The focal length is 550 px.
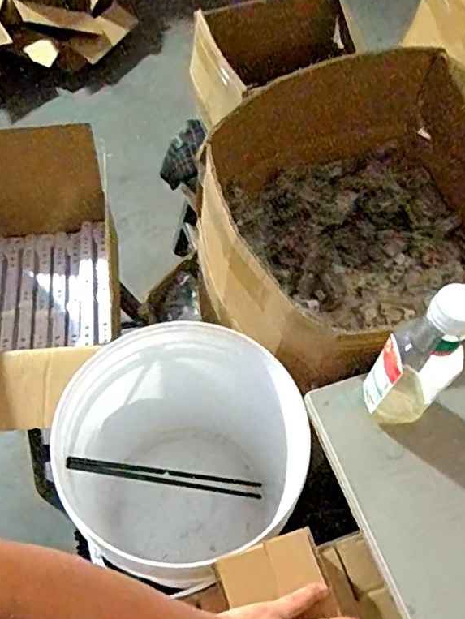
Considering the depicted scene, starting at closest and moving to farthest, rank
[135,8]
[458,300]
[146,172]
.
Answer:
[458,300] → [146,172] → [135,8]

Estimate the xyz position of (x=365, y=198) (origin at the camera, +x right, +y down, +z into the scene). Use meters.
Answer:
(0.236, -0.196, 0.990)

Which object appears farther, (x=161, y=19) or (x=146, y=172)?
(x=161, y=19)

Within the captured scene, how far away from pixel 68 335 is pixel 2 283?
18.6 centimetres

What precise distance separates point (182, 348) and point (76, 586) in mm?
425

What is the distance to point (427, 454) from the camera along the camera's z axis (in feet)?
1.917

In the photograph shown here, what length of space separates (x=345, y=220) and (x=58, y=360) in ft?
1.777

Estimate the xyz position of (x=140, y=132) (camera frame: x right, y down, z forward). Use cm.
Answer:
(-27.3, -52.6, 168.1)

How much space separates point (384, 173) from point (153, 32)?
1661mm

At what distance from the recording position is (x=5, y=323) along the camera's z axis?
97.4 centimetres

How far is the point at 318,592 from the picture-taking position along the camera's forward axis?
1.673 feet

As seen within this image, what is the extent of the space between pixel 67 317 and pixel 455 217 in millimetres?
706

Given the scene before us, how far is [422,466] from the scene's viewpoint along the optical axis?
22.83 inches

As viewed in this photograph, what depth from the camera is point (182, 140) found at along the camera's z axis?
1.228 metres

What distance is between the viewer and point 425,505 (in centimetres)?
57.3

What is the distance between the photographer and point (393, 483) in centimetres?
58.1

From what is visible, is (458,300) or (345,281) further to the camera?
(345,281)

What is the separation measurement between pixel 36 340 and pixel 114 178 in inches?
34.55

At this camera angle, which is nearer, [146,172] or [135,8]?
[146,172]

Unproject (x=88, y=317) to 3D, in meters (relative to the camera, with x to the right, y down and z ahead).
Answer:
(-0.246, 0.014, 0.953)

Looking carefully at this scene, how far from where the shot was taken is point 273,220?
943 mm

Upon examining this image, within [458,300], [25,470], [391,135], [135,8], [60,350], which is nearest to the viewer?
[458,300]

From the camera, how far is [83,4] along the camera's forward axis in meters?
2.035
